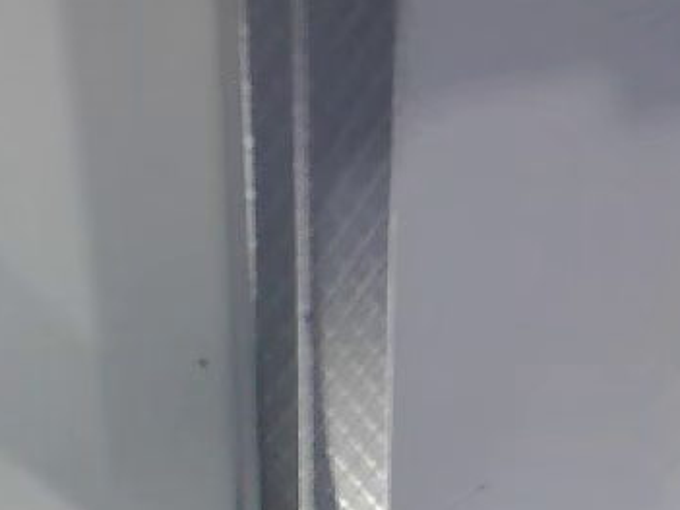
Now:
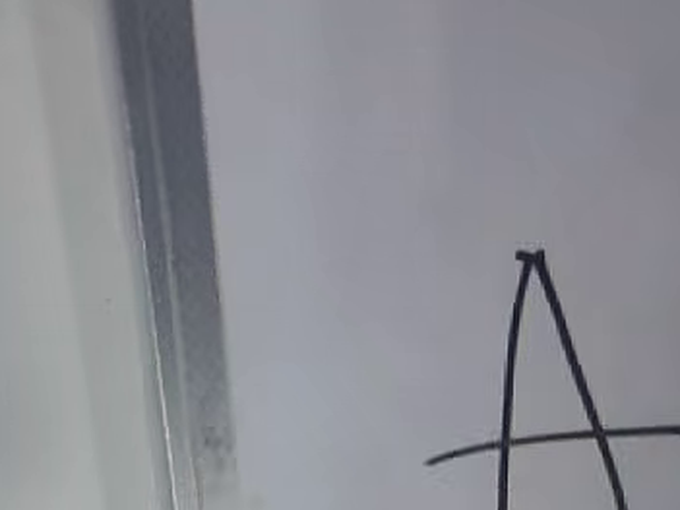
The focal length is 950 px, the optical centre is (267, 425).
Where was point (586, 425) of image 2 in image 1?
out of view
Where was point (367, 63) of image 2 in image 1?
out of view
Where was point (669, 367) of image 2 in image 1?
out of view
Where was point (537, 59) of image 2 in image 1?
out of view
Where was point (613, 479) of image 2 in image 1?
out of view
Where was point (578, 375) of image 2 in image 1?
out of view
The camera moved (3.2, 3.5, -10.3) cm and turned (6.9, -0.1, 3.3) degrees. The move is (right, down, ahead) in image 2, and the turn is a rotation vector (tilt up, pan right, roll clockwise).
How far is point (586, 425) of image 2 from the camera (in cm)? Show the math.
Same point in image 1: out of view, so can't triangulate
Depth by eye ~ 28.0 cm
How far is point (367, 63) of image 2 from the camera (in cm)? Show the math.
Same point in image 1: out of view, so can't triangulate
Depth by eye ~ 23.5 cm
